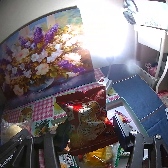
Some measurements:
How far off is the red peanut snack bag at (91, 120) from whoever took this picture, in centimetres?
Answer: approx. 8.6 centimetres
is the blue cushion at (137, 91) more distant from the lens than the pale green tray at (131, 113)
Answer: yes
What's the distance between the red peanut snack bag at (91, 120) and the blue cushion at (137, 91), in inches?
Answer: approx. 13.5 inches
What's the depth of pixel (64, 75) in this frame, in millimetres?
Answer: approx. 419 millimetres
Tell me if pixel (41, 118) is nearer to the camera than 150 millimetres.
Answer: no
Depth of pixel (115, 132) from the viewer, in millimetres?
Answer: approx. 87 millimetres
